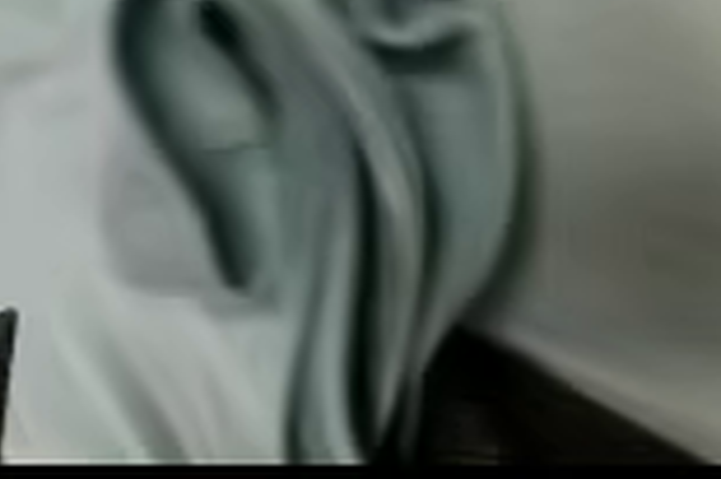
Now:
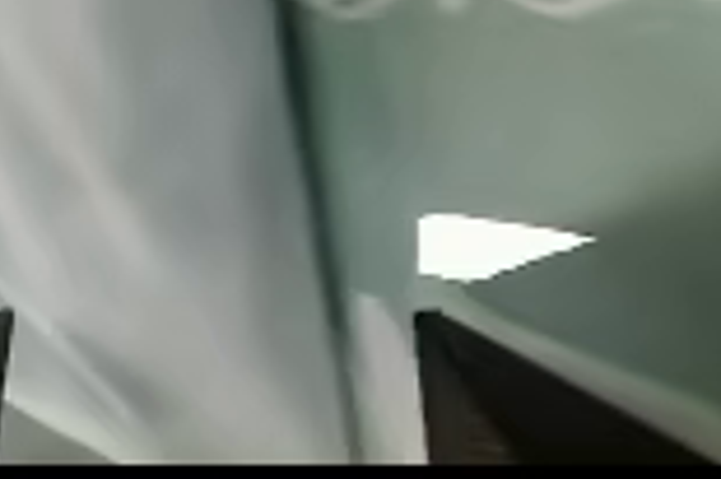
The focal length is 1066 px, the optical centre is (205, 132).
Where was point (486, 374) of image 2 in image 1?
on the gripper
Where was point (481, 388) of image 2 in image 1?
on the gripper
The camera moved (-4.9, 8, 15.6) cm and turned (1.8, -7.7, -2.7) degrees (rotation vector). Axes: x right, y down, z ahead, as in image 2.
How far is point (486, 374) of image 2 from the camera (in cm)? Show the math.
In image 1: it moves with the camera, so can't triangulate
Depth ~ 16.4 cm
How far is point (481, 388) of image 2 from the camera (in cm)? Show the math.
In image 1: it moves with the camera, so can't triangulate
Depth ~ 16.3 cm
